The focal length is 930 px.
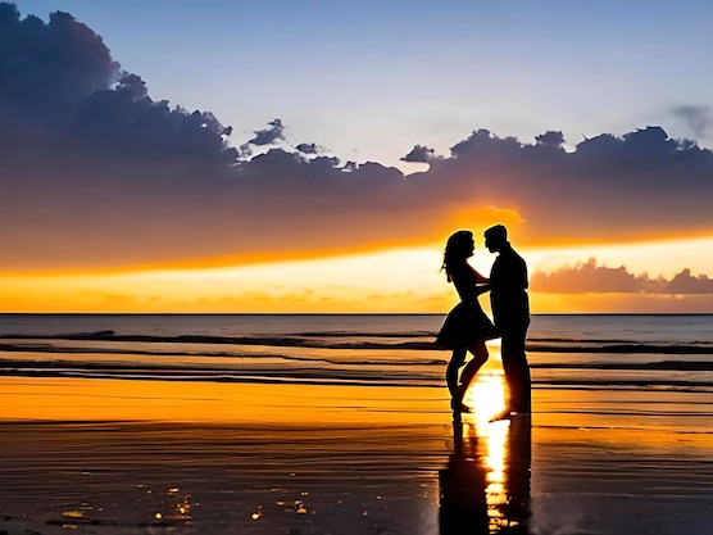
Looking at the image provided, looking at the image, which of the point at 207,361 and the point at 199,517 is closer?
the point at 199,517

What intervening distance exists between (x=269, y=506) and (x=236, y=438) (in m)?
3.98

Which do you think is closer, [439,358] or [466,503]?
[466,503]

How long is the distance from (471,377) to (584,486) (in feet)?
16.3

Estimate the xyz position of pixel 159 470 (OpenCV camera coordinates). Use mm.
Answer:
(-1573, 1619, 7467)

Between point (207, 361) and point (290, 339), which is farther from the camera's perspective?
point (290, 339)

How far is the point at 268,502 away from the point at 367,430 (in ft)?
14.9

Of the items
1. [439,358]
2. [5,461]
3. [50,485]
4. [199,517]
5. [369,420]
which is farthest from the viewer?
[439,358]

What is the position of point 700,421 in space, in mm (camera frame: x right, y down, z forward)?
(4434, 1982, 12025)

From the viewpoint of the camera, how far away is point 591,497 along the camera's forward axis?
20.6ft

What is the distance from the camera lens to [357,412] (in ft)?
42.7

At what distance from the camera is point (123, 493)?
20.7 ft

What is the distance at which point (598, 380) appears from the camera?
2188 centimetres

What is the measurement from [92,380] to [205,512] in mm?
15823

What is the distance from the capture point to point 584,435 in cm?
1025

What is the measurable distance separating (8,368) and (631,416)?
1728 cm

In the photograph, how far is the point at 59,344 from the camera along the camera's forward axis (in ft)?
153

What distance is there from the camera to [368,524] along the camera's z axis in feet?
17.6

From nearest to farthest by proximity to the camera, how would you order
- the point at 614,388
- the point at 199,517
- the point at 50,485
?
the point at 199,517 → the point at 50,485 → the point at 614,388

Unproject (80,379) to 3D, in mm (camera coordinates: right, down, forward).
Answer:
(-6207, 2507, 20993)

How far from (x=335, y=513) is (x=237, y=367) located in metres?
21.4

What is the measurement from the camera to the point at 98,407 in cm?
1377

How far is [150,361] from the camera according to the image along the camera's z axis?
3035 cm
